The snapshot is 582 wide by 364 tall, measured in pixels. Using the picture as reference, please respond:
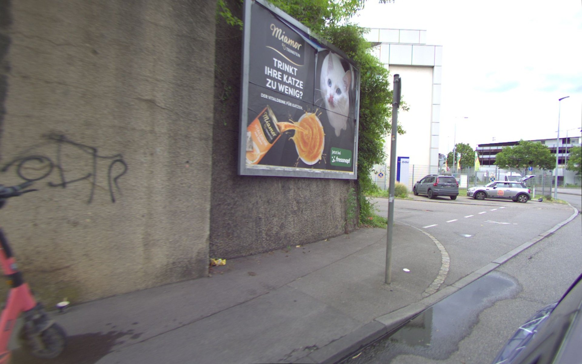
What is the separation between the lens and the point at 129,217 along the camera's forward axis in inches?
127

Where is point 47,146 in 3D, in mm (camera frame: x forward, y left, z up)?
(2740, 2186, 279)

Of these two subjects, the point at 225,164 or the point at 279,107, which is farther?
the point at 279,107

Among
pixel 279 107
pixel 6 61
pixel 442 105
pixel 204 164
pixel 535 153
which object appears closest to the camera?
pixel 6 61

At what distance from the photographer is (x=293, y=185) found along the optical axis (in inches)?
228

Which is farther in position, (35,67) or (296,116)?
(296,116)

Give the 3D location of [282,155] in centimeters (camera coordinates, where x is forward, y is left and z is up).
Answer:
(542, 8, 40)

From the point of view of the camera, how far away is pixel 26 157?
104 inches

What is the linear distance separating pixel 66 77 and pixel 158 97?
2.76 feet

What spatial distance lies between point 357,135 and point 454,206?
1095 cm

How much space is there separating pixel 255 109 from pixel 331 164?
2.41 metres

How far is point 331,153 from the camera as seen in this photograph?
260 inches

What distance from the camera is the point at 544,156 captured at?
67.8 m

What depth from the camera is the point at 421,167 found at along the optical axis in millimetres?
28684

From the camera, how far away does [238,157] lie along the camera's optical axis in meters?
4.79

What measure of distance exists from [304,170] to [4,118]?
14.2 ft

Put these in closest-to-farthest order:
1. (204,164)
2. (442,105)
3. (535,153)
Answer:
(204,164), (442,105), (535,153)

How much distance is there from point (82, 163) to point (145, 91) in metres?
0.98

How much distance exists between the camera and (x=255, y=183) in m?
5.12

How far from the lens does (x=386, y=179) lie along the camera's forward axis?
28550 mm

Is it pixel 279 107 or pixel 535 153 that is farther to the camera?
pixel 535 153

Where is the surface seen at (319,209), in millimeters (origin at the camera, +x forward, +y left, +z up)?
(6312, -678, -617)

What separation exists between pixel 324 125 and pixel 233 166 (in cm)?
247
